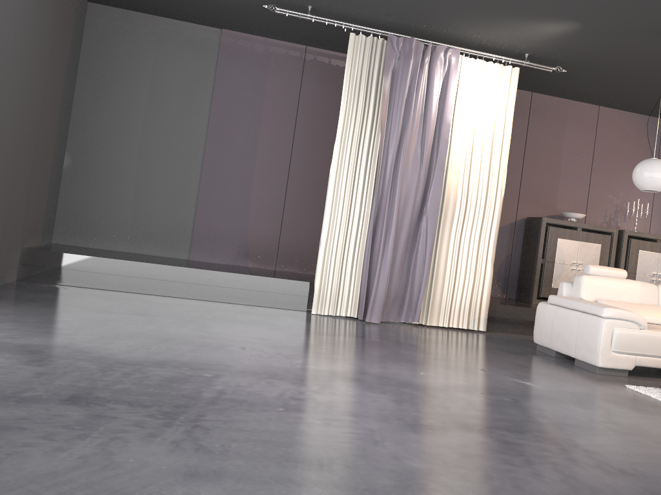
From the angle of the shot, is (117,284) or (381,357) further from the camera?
(117,284)

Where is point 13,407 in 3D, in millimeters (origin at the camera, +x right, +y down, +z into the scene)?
(-1179, 700, 2130)

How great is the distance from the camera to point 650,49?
554cm

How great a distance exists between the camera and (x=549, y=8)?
16.2 feet

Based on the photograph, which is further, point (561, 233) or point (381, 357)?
point (561, 233)

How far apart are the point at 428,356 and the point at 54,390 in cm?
267

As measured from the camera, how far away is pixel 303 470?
1.91 meters

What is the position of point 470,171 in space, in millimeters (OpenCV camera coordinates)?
(1469, -500, 6010)

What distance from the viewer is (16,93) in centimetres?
458

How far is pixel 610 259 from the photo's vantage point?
7227 millimetres

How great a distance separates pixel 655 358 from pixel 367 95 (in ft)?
11.3

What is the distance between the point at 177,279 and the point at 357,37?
3.00 meters

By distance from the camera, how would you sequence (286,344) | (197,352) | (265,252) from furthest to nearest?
(265,252), (286,344), (197,352)

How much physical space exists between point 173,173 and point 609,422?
5029 mm

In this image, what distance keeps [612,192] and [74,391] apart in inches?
286

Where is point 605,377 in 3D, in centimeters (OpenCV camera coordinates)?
(211, 122, 439)

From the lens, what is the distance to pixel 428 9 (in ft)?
17.4

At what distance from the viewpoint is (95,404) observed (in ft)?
7.46

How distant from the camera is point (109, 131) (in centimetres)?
638

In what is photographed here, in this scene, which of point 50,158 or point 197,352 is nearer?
point 197,352

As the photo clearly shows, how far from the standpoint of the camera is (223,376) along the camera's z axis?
2.95 m

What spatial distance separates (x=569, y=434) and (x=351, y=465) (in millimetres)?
1313

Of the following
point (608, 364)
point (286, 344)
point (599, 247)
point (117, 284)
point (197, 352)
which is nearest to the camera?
point (197, 352)
